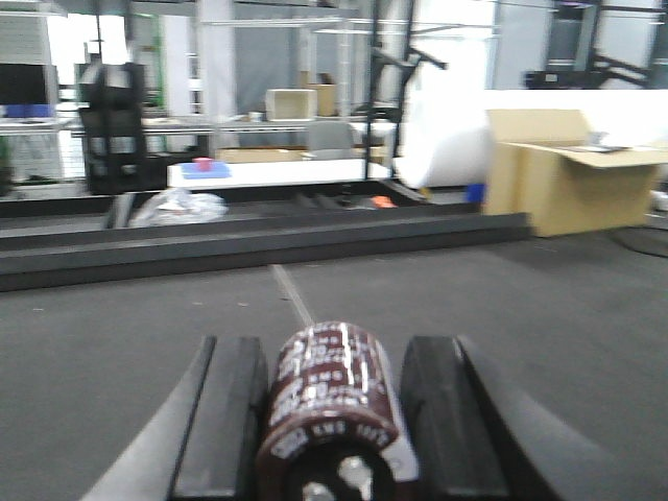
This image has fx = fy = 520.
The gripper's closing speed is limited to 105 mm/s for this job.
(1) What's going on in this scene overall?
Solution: A dark, shiny object sits between two black gripper fingers, over a wide grey surface with a raised black edge. Behind it is a blurry, busy workspace with shelving, equipment, white surfaces and cardboard packaging.
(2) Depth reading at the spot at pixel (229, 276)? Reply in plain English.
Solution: It's about 110.0 cm away.
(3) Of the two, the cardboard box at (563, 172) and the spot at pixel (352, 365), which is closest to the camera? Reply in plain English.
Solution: The spot at pixel (352, 365), I think.
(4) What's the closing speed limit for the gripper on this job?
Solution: The gripper's closing speed is limited to 105 mm/s.
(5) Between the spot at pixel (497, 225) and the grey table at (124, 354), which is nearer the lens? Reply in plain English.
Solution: That would be the grey table at (124, 354).
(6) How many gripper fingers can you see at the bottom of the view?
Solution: Two gripper fingers are visible.
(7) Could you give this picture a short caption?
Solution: A gripper holds a dark, shiny object above a grey surface in a cluttered workspace.
